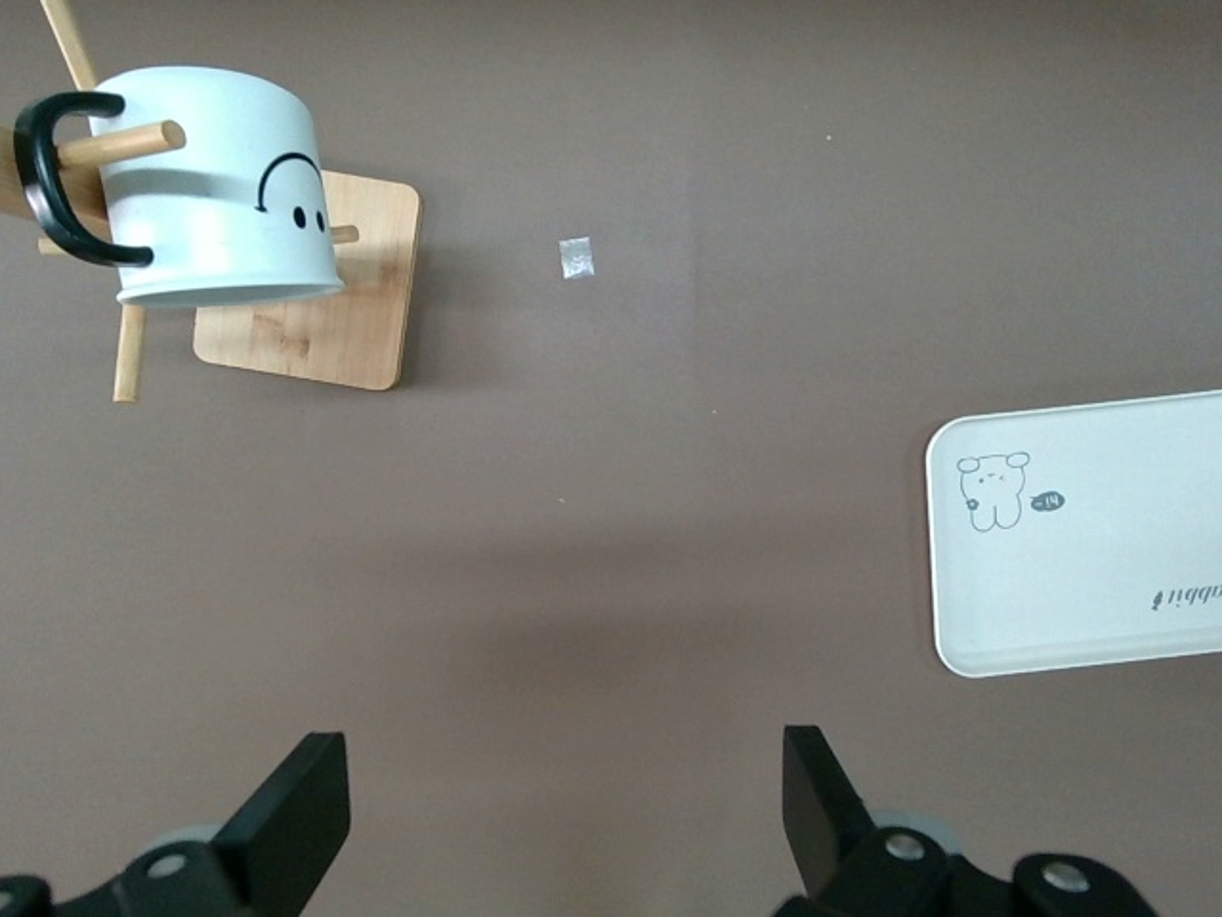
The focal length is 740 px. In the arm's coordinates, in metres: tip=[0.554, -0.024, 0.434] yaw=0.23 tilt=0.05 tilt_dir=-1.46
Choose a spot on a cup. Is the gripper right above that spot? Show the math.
Cup: pixel (218, 220)
Going straight down, the gripper lands at: (607, 471)
Offset right in the image: about -0.150 m
Offset up in the image: about 0.145 m
Image right, in the arm's axes = (cos(yaw), sin(yaw)) = (cos(0.23), sin(0.23)) = (0.974, 0.228)
Image up, in the arm's axes = (-sin(yaw), cos(yaw)) = (-0.228, 0.974)
Move = offset right * image right + offset up * image up = -0.150 * (0.974, 0.228) + 0.145 * (-0.228, 0.974) = (-0.179, 0.107) m
Goal = tip + move = (0.554, -0.024) + (-0.179, 0.107) = (0.375, 0.083) m
Length of the move = sqrt((-0.179)^2 + 0.107^2) = 0.209 m
Lined up (within 0.02 m)? 0.209 >= 0.02, so no
